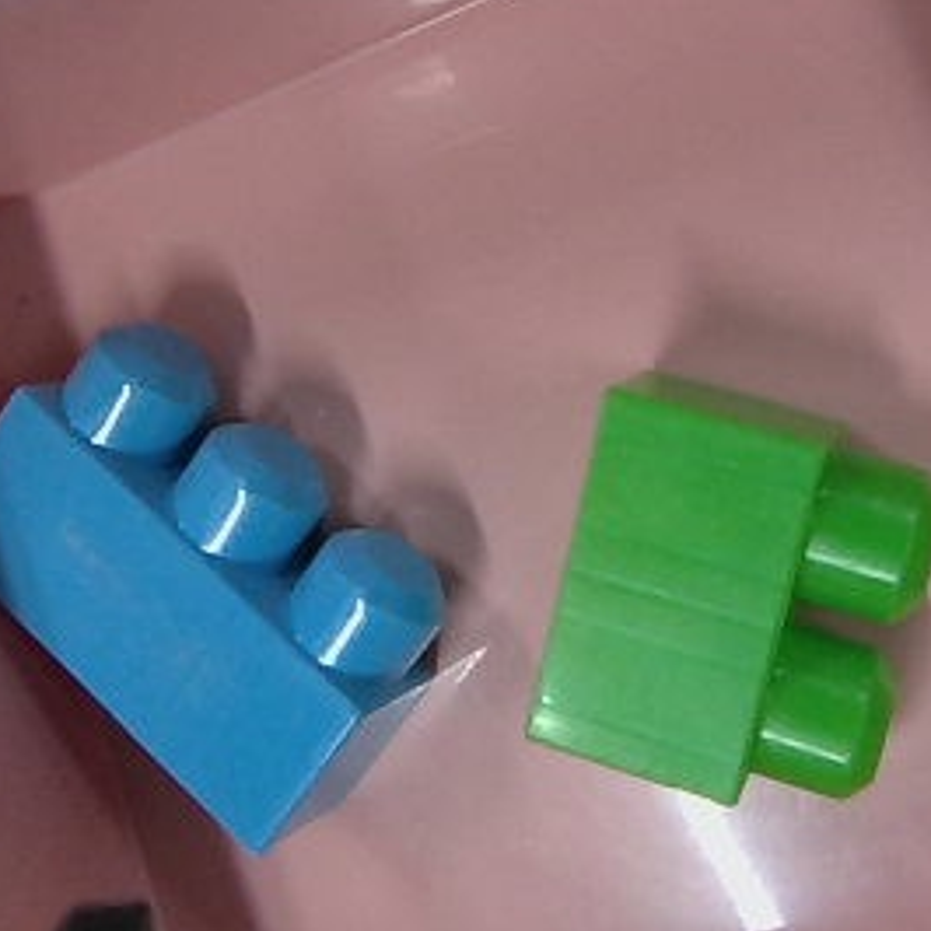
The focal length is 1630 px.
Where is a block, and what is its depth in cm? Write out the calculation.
Pixel: (152, 547)
Edge pixels: (89, 687), (310, 457)
Size in the image = √((310 - 89)² + (687 - 457)²) = 319 px
Real size ≈ 6.1 cm
Depth = focal length · real size / size in the image = 1630 · 6.1 / 319 = 31.2 cm
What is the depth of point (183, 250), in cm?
33.9
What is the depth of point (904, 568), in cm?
26.2
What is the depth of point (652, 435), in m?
0.269
